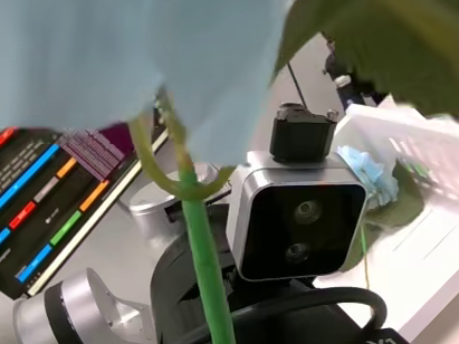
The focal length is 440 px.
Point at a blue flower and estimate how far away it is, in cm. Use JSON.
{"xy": [370, 165], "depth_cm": 60.1}
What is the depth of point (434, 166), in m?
0.523
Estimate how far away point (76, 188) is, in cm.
173.5
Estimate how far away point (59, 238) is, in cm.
167.1
